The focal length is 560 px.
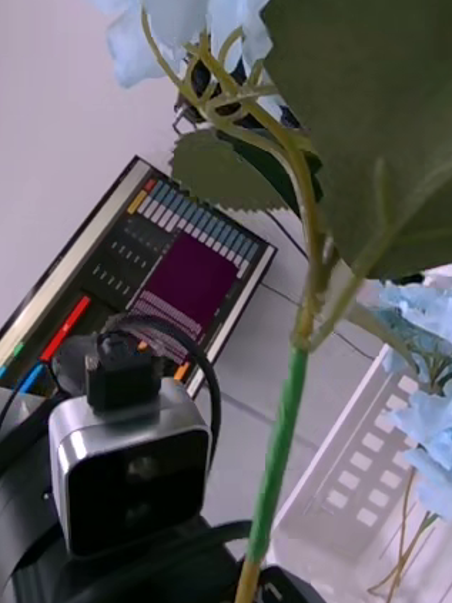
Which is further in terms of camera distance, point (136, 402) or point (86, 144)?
point (86, 144)

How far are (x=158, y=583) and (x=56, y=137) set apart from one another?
2054mm

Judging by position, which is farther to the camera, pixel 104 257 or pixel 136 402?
pixel 104 257

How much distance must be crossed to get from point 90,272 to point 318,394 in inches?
36.89

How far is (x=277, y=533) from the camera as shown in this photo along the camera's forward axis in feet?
2.12

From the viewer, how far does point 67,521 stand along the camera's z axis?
15.6 centimetres

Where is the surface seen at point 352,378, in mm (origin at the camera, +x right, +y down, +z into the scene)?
(467, 280, 2117)

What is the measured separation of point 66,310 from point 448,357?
1553mm

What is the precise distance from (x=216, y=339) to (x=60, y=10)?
4.345 feet

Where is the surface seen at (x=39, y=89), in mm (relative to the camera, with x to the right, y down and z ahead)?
(-690, -784, 1981)

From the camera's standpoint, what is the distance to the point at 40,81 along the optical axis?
197.7 cm

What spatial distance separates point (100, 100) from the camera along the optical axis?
2.00 metres

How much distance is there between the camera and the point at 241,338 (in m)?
2.16

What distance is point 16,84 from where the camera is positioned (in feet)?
6.48

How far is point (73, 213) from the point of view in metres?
2.06

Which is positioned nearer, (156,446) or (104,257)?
(156,446)

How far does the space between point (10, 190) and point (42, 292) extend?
44.3 cm

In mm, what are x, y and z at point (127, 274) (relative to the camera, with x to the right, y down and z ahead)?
(-342, -96, 1942)

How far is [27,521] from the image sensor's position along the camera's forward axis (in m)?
0.22

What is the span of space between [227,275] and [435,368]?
151.2 cm

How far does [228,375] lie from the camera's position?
2.18 meters
